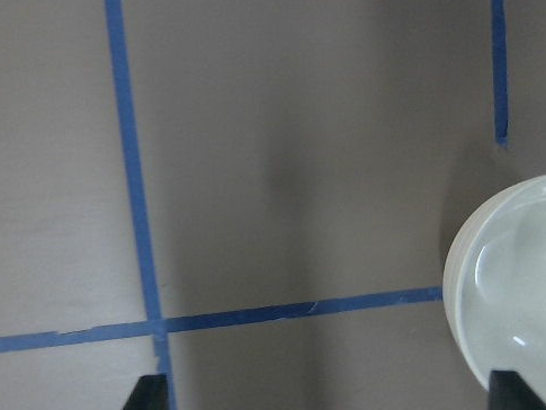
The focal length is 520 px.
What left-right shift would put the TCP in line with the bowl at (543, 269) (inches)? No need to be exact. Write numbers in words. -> right seven inches
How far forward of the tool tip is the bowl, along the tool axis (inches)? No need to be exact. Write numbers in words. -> eight inches
